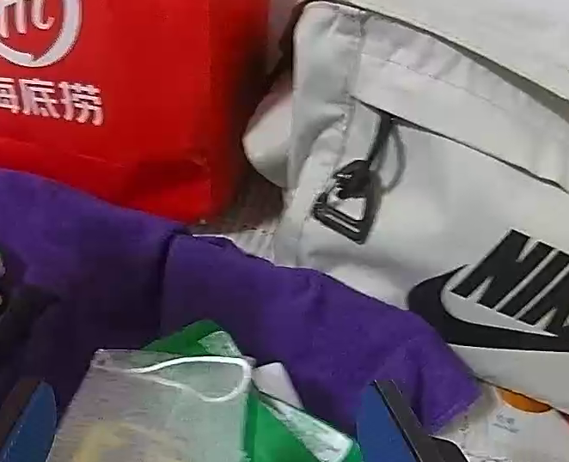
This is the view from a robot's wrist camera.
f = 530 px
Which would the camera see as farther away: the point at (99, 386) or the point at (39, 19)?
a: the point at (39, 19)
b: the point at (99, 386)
a: the point at (39, 19)
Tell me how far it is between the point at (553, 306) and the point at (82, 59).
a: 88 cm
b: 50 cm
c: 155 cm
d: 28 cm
d: 28 cm
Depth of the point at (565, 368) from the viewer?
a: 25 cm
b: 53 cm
a: 25 cm
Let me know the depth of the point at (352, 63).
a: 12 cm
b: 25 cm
b: 25 cm
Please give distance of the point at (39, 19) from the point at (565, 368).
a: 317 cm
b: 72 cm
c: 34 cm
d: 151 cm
c: 34 cm
